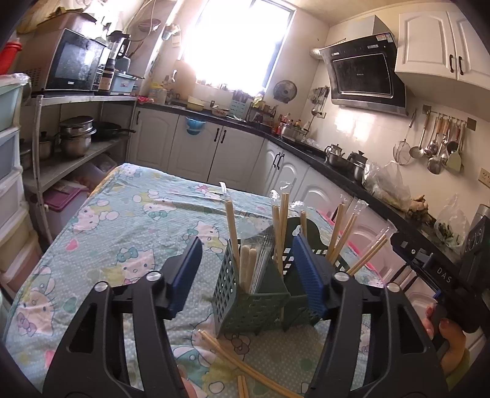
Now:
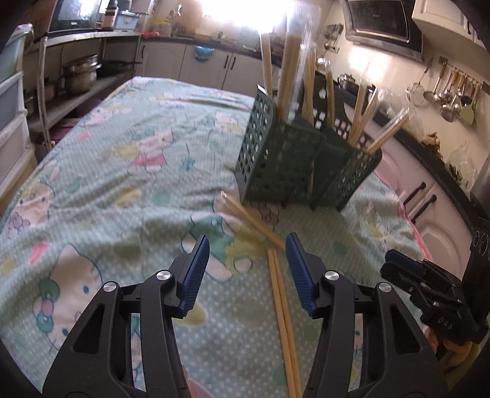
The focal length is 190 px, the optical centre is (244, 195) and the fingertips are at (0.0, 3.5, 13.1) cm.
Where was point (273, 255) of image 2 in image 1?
[242, 379]
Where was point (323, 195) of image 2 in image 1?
[294, 320]
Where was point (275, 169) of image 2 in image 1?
[244, 317]
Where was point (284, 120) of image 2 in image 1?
[247, 292]
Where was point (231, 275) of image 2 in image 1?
[206, 395]
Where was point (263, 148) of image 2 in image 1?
[232, 308]
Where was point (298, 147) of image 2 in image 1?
[264, 304]
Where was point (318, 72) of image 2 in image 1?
[291, 217]
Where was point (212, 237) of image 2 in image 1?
[190, 368]
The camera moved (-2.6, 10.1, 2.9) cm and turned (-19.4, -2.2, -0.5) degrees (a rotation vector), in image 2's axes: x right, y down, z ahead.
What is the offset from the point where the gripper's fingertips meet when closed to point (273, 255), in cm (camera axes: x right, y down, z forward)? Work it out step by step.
Match in image 1: (242, 379)
Lens distortion: too large to triangulate
Depth ≈ 17.9 cm
Right of the camera ≈ 2.8 cm
Down from the camera ≈ 5.9 cm
Offset = (right, down, depth) - fingertips = (2.8, 5.9, 17.9) - (0.0, 3.5, 13.1) = (2.8, 2.4, 4.8) cm
Between the fingers? no
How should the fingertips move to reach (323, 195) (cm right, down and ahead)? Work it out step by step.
Match in image 1: (294, 320)
Lens distortion: too large to triangulate
Depth ≈ 24.3 cm
Right of the camera ≈ 10.7 cm
Down from the camera ≈ 0.1 cm
Offset = (right, down, depth) - fingertips = (10.7, 0.1, 24.3) - (0.0, 3.5, 13.1) = (10.7, -3.4, 11.2) cm
Between the fingers? no
